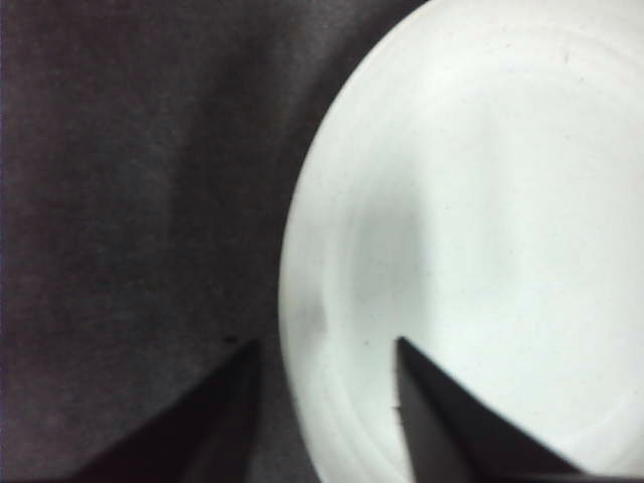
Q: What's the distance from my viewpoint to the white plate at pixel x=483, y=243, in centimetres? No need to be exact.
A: Looks like 16 cm.
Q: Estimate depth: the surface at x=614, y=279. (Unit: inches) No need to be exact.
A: It's 7 in away.
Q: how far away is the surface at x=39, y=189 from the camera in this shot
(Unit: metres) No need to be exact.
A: 0.13 m.
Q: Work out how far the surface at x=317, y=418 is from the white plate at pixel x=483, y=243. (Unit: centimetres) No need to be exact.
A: Best guess: 8 cm.
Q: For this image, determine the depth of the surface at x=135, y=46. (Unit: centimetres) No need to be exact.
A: I'd estimate 14 cm.
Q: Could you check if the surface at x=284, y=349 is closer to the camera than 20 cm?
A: Yes.
